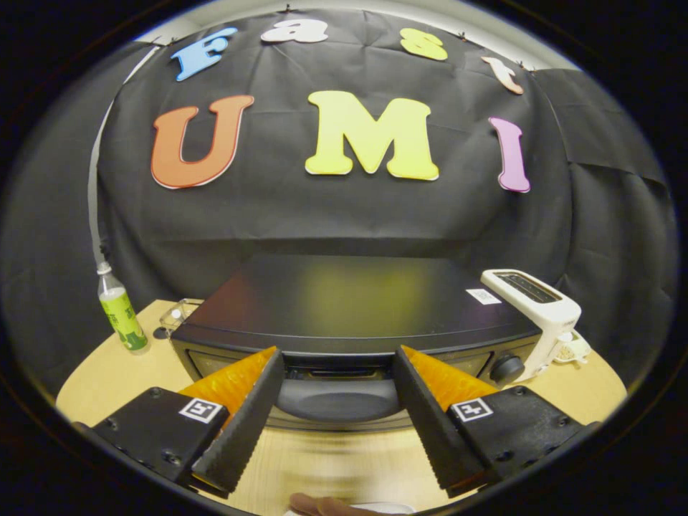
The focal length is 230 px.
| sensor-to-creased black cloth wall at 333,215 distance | 52.5cm |
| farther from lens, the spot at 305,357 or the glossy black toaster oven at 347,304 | the glossy black toaster oven at 347,304 |
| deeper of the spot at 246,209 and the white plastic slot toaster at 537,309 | the spot at 246,209 |
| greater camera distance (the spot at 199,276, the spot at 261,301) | the spot at 199,276 |
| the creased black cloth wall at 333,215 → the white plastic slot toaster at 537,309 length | 45.1cm |
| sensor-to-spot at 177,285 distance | 51.0cm |
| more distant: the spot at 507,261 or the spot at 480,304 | the spot at 507,261 |
